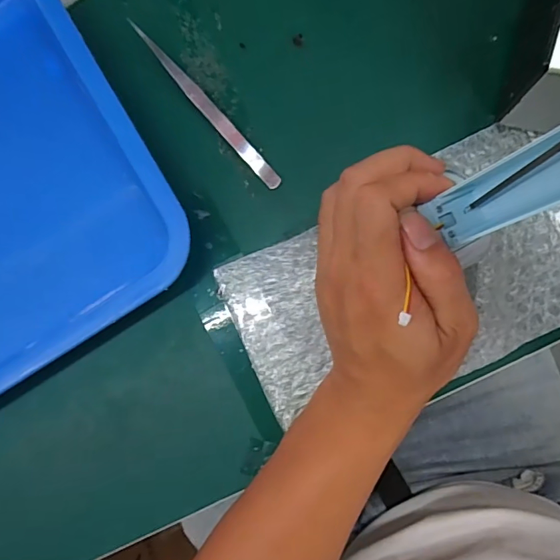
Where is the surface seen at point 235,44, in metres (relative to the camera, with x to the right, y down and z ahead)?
(-0.029, -0.155, 0.308)

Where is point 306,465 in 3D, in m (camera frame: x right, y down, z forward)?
(0.015, 0.101, 0.255)

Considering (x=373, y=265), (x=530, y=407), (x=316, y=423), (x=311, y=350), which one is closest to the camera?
(x=373, y=265)

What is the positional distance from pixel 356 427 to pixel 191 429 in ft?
0.403

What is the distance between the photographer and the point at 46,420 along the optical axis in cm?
32.2

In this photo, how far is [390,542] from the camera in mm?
327

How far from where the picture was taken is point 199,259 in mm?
314

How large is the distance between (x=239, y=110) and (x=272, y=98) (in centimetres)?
2.3

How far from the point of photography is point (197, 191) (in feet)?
1.028

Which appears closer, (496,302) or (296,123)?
(496,302)

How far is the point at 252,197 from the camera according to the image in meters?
0.306

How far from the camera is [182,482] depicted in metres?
0.314

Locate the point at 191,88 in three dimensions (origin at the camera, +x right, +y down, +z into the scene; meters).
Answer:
(-0.056, -0.122, 0.299)

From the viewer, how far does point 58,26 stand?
0.295 m

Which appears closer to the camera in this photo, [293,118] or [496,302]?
[496,302]

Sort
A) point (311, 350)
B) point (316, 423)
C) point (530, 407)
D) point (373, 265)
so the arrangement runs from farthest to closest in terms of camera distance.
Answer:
point (530, 407)
point (311, 350)
point (316, 423)
point (373, 265)

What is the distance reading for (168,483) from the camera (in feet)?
1.035

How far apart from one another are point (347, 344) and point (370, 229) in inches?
2.47

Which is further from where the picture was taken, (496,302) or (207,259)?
(207,259)

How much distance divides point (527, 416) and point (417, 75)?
0.999 feet

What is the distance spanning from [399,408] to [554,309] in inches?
4.53

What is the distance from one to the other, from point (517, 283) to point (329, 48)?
18.7 centimetres

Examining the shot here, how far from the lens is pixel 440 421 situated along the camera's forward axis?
1.415 ft
